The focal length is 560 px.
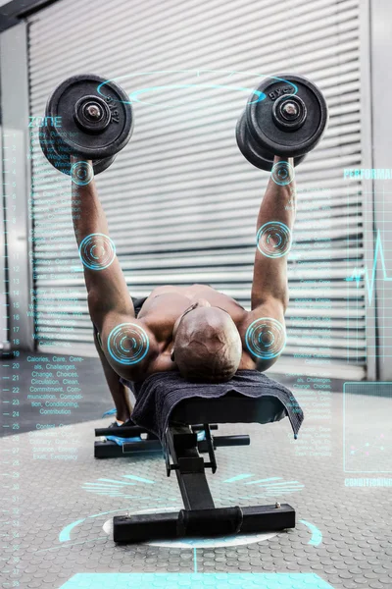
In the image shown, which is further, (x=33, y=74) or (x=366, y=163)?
(x=366, y=163)

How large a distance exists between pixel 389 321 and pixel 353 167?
18.4 inches

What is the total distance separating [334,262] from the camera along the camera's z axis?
1996 mm

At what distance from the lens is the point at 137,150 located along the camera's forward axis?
59.9 inches

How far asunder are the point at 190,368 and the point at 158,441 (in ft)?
2.35

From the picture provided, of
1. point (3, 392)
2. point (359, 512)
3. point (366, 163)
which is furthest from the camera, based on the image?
point (366, 163)

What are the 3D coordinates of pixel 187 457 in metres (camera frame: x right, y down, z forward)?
(-0.02, 0.37, 1.27)

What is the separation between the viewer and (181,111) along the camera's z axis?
1.48 metres

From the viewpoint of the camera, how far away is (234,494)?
149 centimetres

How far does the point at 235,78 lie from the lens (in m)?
1.62

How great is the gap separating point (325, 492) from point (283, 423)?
819 mm

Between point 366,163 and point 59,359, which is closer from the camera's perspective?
point 59,359

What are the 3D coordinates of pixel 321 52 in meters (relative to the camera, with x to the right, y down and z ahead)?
(0.35, -0.68, 1.58)

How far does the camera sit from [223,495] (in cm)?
149

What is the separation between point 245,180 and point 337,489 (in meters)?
0.87

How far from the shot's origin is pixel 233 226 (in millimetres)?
1504

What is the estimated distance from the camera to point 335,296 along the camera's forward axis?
1.90m

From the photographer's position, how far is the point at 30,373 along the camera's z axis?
1.06 meters

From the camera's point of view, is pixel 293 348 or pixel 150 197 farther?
pixel 293 348

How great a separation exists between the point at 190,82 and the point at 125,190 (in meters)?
0.35

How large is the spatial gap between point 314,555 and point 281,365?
911 mm

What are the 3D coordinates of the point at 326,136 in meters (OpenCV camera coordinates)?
(0.39, -0.47, 1.70)

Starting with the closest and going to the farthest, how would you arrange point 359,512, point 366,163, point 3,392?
point 3,392 < point 359,512 < point 366,163
